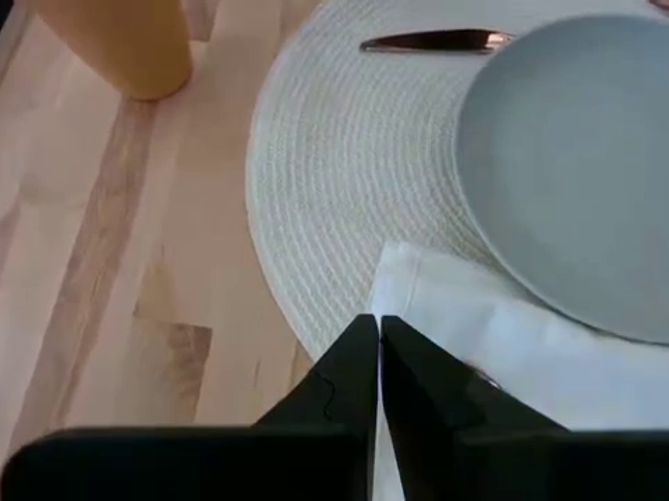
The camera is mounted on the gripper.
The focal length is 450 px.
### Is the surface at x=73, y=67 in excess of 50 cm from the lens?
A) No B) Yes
A)

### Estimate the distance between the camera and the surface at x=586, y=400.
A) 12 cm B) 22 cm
B)

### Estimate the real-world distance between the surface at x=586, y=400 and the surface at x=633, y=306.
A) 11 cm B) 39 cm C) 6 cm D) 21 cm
C)

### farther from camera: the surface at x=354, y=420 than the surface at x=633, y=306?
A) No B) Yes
A)

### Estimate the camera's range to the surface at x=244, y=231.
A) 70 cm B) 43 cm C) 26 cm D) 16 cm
C)

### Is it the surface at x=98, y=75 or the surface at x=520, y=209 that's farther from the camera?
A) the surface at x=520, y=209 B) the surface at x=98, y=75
B)

